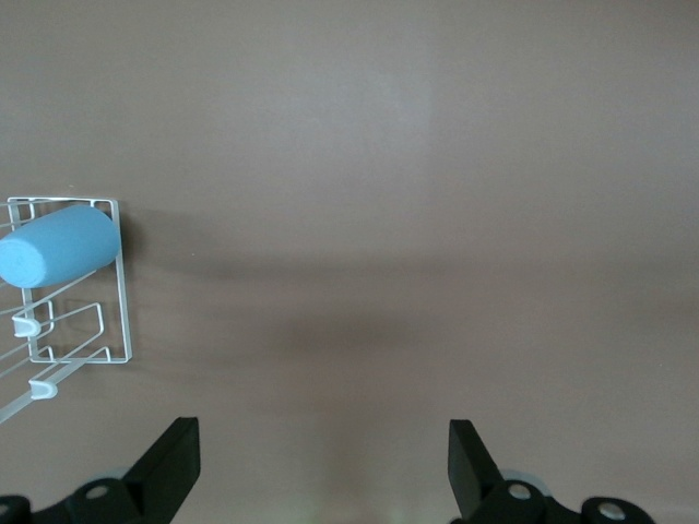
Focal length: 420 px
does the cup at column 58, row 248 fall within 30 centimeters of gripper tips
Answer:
No.
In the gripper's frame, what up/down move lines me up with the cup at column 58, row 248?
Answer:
5.8 centimeters up.
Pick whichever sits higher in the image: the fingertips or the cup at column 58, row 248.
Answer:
The cup at column 58, row 248.
